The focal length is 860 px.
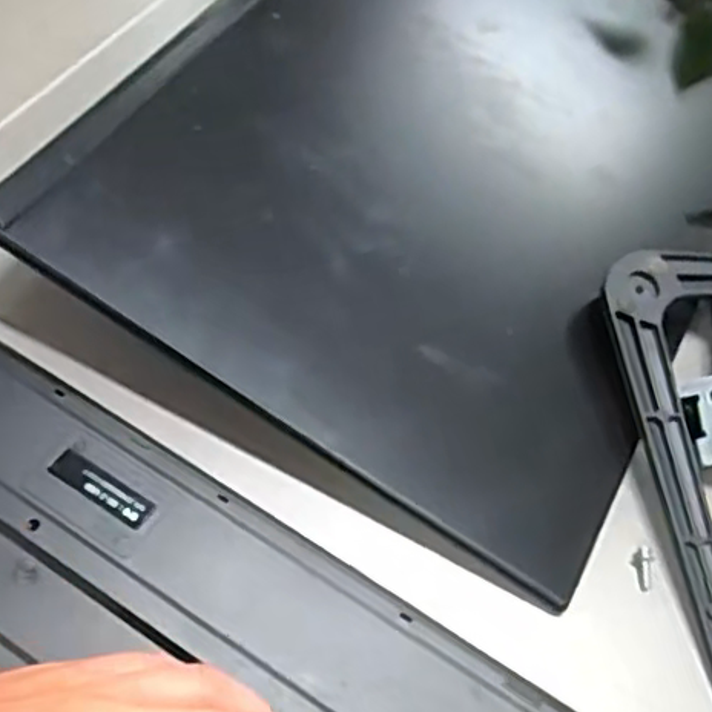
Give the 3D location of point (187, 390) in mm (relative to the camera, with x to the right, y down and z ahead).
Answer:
(-79, 16, 394)

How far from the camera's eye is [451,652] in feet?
1.120

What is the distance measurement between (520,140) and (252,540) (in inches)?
11.78

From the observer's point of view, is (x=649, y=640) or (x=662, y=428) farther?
(x=662, y=428)

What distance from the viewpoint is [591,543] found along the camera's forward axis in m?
0.400

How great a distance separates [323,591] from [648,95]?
0.454m

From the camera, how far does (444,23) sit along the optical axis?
1.785ft

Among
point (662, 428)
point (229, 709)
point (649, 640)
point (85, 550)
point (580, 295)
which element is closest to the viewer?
point (229, 709)

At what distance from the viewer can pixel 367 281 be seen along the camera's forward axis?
0.436m

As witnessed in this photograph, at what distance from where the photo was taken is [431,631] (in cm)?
34.6

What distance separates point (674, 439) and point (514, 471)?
79mm

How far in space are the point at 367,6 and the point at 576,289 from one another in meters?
0.209

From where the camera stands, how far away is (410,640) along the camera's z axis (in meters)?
0.342

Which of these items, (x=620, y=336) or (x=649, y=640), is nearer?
(x=649, y=640)

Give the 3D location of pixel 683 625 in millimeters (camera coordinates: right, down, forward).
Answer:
(141, 118, 382)

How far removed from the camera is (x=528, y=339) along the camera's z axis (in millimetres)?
459

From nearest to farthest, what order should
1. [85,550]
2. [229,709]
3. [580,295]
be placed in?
[229,709], [85,550], [580,295]

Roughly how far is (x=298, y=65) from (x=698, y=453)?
290mm

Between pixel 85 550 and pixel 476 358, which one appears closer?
pixel 85 550

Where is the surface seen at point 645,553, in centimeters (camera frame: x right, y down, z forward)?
(13.0, 9.0, 40.1)

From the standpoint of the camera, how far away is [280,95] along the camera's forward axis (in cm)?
47.6

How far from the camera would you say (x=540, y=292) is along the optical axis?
47.4 centimetres

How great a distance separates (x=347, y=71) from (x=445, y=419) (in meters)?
0.202
